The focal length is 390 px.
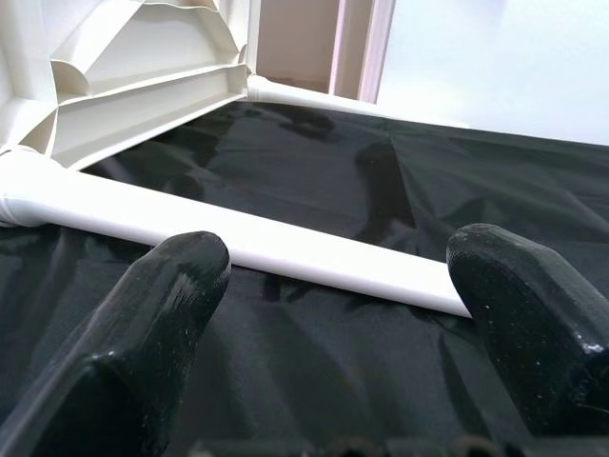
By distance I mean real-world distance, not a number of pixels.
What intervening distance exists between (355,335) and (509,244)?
14.6cm

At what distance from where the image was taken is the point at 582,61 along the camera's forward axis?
2.161ft

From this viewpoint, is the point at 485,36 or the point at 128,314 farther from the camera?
the point at 485,36

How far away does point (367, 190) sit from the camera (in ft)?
1.25

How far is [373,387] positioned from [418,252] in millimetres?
127

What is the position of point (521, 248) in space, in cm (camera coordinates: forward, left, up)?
(7.6, -4.2, -0.4)

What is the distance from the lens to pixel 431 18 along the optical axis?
63.6 centimetres

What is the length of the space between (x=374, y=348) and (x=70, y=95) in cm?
28.6

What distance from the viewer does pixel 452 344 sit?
0.719 feet

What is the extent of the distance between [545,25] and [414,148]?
37.1 cm

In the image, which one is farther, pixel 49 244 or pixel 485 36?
pixel 485 36

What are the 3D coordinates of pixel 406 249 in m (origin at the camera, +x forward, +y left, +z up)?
(0.293, -0.075, -0.016)

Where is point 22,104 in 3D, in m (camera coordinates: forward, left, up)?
(0.260, 0.192, 0.084)

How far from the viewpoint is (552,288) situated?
0.216ft

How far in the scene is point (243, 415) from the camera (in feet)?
0.56

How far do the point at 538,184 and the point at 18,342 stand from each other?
50.4cm

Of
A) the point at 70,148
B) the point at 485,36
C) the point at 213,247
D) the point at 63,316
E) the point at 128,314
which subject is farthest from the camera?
the point at 485,36

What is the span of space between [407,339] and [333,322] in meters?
0.04

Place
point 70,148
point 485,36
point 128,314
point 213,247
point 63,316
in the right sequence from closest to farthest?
point 128,314, point 213,247, point 63,316, point 70,148, point 485,36

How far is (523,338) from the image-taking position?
0.234 ft

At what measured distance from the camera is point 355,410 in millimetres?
177

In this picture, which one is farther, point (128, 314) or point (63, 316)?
point (63, 316)

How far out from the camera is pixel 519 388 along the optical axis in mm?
73
